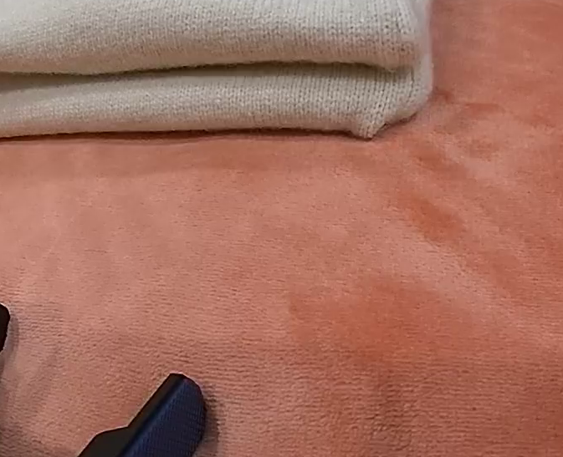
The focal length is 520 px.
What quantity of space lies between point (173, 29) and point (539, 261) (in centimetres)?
13.8

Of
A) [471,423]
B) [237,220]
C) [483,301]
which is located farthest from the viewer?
[237,220]

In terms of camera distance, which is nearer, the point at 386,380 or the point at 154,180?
the point at 386,380

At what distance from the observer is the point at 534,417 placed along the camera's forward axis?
0.310 ft

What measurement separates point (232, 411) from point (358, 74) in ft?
0.372

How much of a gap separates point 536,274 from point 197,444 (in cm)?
9.3

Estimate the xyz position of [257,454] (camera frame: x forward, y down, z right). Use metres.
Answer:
(0.103, 0.048, -0.007)

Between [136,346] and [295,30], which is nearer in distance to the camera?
[136,346]

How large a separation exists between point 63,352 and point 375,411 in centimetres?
8.5

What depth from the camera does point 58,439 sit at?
11.3cm

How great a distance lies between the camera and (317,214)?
0.491 ft

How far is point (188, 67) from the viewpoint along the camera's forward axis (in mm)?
182

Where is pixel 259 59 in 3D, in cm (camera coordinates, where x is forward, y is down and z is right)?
(16.7, -5.6, -0.9)

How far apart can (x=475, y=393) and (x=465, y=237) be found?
47 millimetres

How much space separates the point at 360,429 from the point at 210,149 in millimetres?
113

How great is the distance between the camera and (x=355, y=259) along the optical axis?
0.135 meters

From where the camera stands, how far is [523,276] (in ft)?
0.395

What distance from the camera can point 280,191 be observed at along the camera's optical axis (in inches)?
6.26

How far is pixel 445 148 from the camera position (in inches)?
6.32

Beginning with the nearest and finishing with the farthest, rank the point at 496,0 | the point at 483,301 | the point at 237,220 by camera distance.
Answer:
1. the point at 483,301
2. the point at 237,220
3. the point at 496,0

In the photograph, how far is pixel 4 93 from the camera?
0.209m

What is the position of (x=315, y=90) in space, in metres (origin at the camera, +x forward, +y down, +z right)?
(0.170, -0.046, 0.010)

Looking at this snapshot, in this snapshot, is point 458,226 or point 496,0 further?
point 496,0
